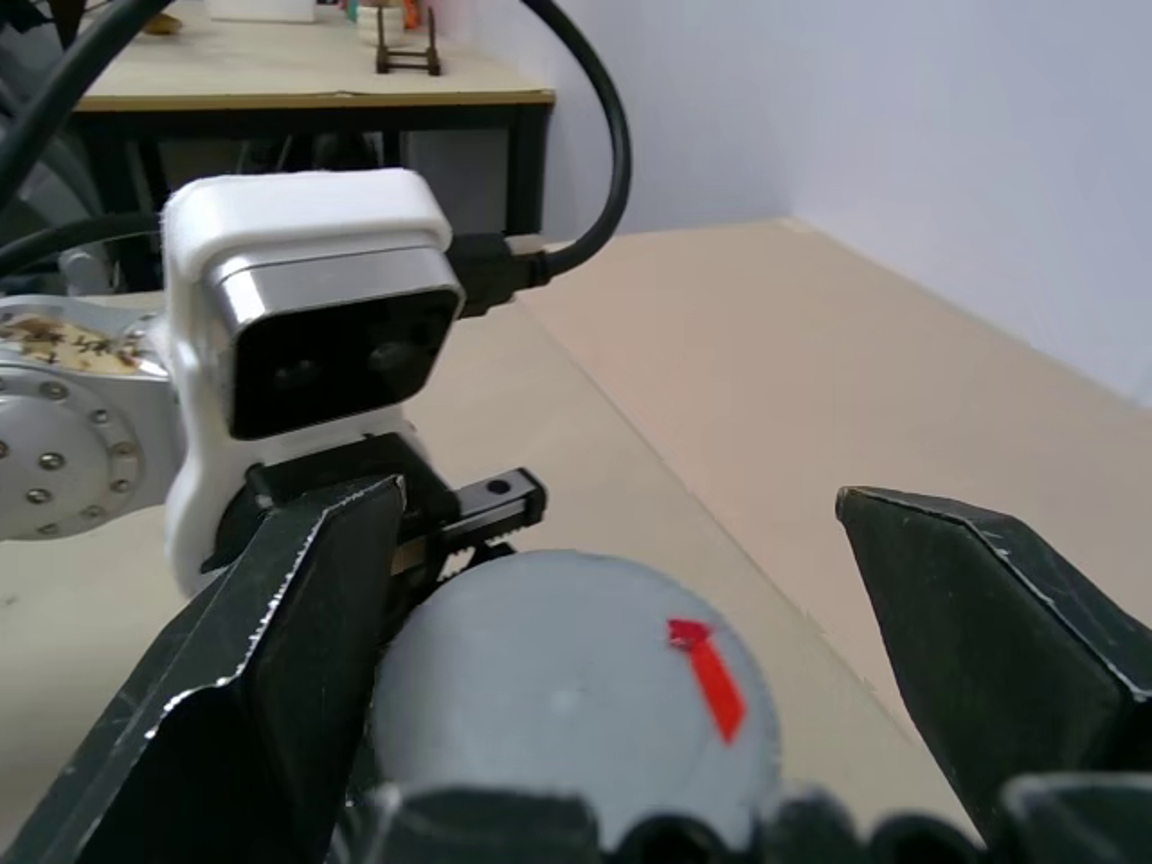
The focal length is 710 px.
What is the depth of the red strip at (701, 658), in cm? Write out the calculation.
Real size ≈ 1.5 cm
Edges: (681, 620), (739, 728)
Apparent size = √((739 - 681)² + (728 - 620)²) = 123 px
Distance = focal length × real size / apparent size = 710 × 1.5 / 123 = 8.7 cm
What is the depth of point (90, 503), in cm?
19.0
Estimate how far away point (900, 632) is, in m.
0.087
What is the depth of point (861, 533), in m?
0.097
